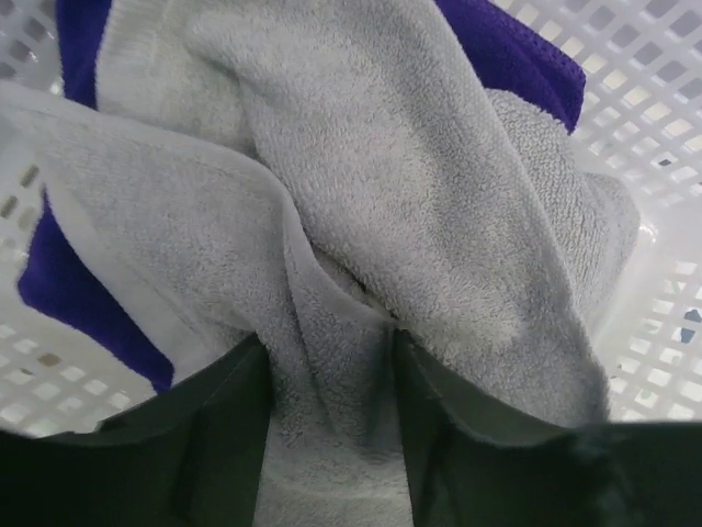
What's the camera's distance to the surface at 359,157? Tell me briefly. 12.8 centimeters.
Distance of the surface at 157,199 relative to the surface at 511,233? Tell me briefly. Roughly 10.8 centimeters.
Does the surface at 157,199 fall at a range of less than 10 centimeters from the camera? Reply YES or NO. NO.
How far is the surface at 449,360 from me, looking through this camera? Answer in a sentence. The surface at 449,360 sits about 13.7 centimeters away.
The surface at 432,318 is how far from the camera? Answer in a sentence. I'd estimate 13.2 centimeters.
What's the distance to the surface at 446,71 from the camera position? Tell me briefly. 12.4 centimeters from the camera.
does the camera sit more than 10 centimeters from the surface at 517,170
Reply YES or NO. YES.
